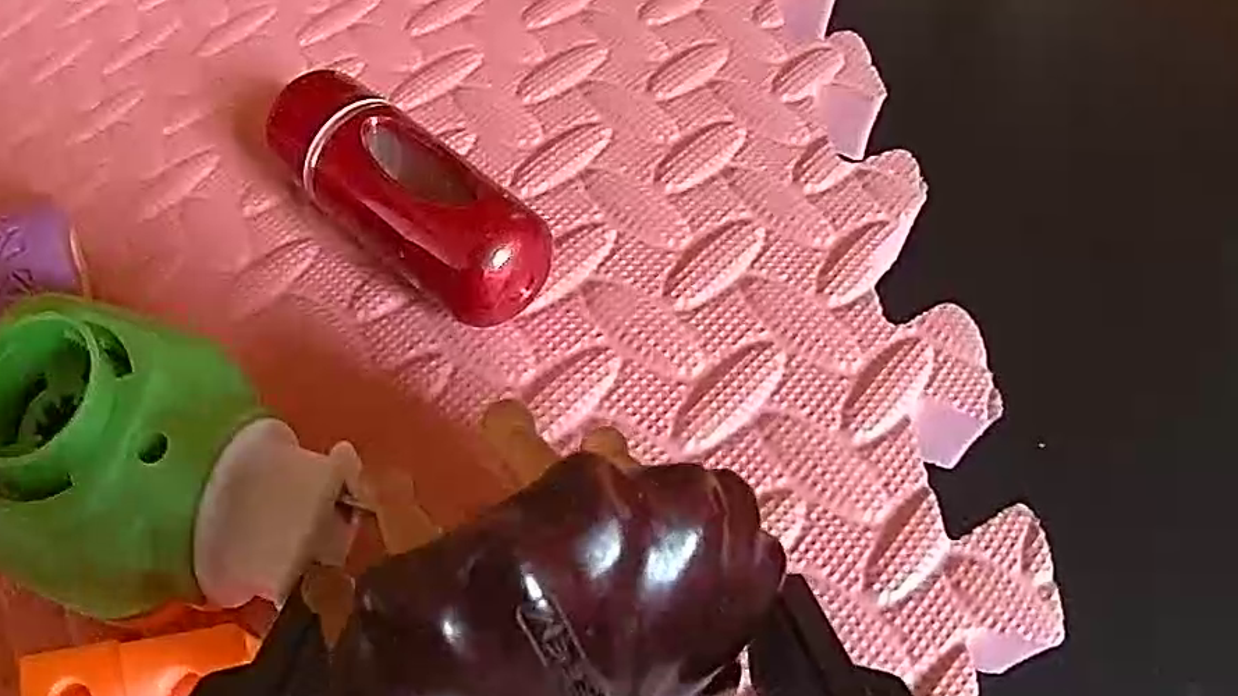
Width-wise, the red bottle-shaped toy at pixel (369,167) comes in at 2.4 cm.
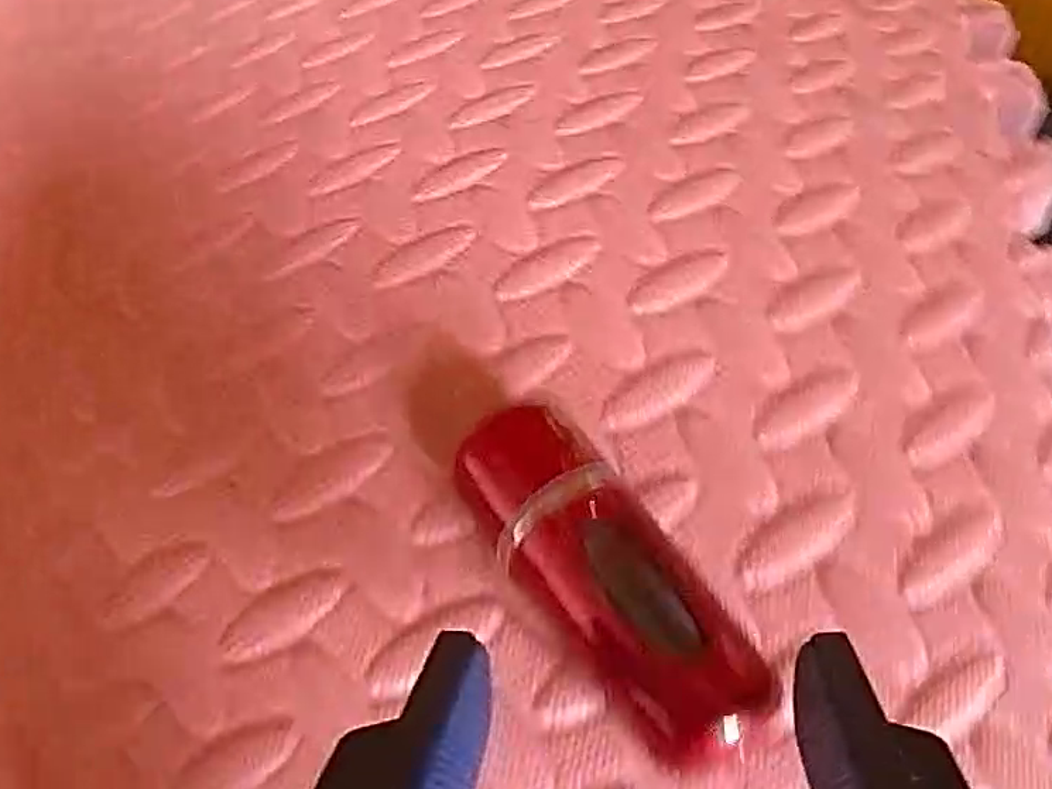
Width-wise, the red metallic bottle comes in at 2.3 cm.
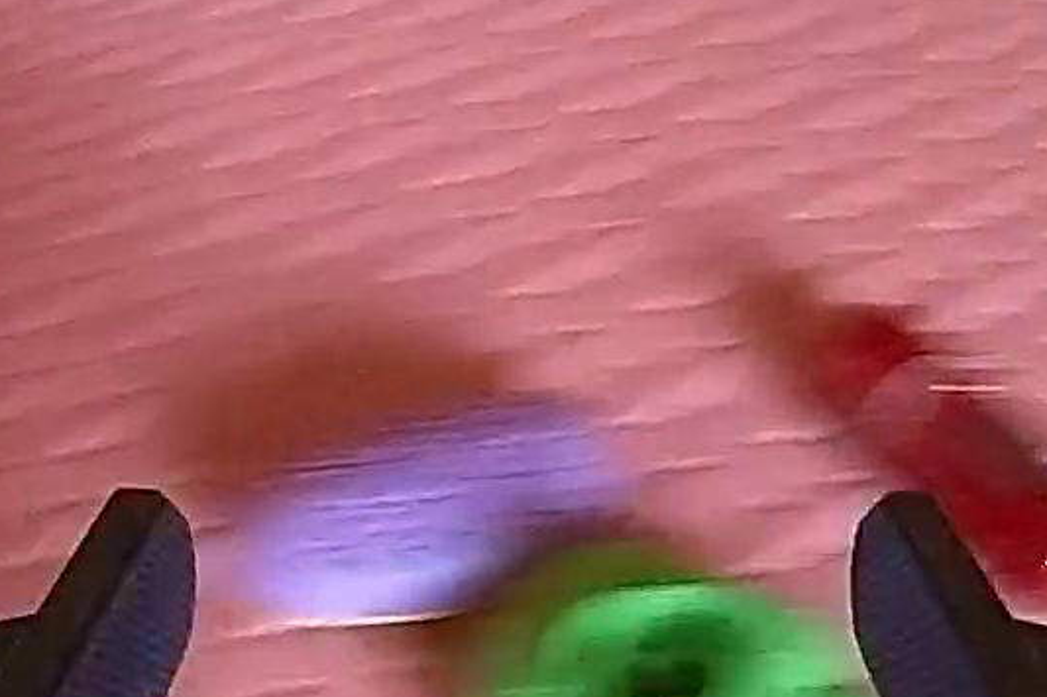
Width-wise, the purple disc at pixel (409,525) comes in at 3.5 cm.
